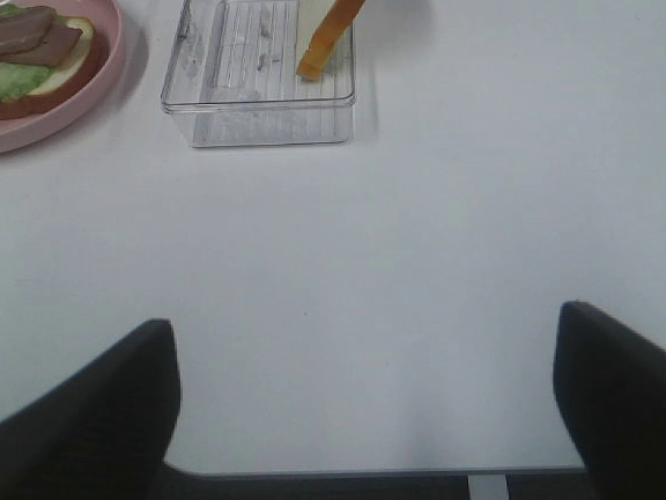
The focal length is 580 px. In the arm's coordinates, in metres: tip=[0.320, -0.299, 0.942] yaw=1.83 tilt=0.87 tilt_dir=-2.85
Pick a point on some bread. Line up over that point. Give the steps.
Bread: pixel (72, 74)
Spot straight below the gripper: (359, 456)
Offset right in the image ≈ -0.217 m
Offset up in the image ≈ 0.270 m
Image right, in the arm's axes = (cos(yaw), sin(yaw)) = (cos(1.83), sin(1.83)) = (-0.256, 0.967)
Image up, in the arm's axes = (-sin(yaw), cos(yaw)) = (-0.967, -0.256)
Move = offset right · image right + offset up · image up = -0.217 · (-0.256, 0.967) + 0.270 · (-0.967, -0.256) = (-0.206, -0.279) m
Target = tip + move = (0.320, -0.299) + (-0.206, -0.279) = (0.114, -0.578) m
Distance to move = √((-0.206)² + (-0.279)²) = 0.347 m
Lined up already (within 0.02 m)? 0.347 ≥ 0.02, so no
